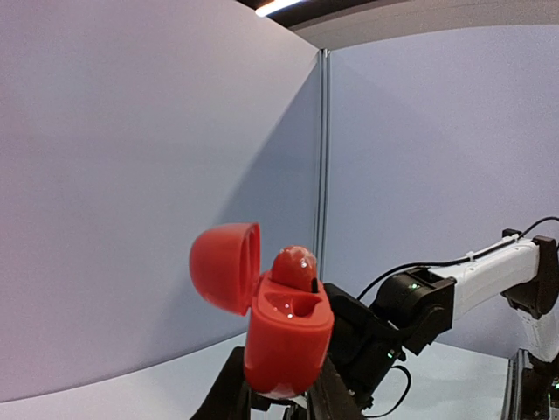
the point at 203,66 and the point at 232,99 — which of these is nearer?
the point at 203,66

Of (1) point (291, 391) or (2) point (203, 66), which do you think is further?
(2) point (203, 66)

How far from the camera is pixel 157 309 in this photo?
61.2 cm

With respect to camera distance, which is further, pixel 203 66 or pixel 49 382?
pixel 203 66

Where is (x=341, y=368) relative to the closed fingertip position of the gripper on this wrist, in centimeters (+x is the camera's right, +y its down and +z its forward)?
(6.5, 11.4, 17.4)

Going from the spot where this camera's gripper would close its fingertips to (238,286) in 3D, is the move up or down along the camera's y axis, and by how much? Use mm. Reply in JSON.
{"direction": "up", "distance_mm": 33}

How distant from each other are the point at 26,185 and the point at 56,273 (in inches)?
6.78

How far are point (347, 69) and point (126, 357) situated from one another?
107.8cm

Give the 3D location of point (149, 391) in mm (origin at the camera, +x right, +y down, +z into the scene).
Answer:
(-267, 389, 500)

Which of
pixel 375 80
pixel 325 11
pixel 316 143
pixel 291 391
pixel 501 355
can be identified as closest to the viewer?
pixel 291 391

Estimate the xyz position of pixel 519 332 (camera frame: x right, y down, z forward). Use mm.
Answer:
(679, 356, 590)

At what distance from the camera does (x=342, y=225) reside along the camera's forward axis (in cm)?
100.2

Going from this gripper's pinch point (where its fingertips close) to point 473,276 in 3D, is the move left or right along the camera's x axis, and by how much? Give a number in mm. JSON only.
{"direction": "right", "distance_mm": 222}

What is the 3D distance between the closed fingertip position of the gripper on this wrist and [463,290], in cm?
27.6

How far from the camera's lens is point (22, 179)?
1.263ft

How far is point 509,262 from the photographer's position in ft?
0.954

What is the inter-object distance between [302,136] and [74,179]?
2.258ft

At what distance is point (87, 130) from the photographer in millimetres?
466

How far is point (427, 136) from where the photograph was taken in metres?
0.777

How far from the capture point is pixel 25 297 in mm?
395

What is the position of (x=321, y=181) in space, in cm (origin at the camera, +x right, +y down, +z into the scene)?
(15.5, -8.2, 102.9)

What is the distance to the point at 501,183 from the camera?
635 mm

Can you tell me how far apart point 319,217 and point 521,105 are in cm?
75.2

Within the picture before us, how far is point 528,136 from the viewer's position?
57.0 cm

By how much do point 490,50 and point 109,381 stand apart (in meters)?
1.269

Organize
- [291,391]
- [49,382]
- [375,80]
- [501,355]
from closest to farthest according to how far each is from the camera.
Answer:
1. [291,391]
2. [49,382]
3. [501,355]
4. [375,80]

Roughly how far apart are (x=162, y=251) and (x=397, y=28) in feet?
7.774
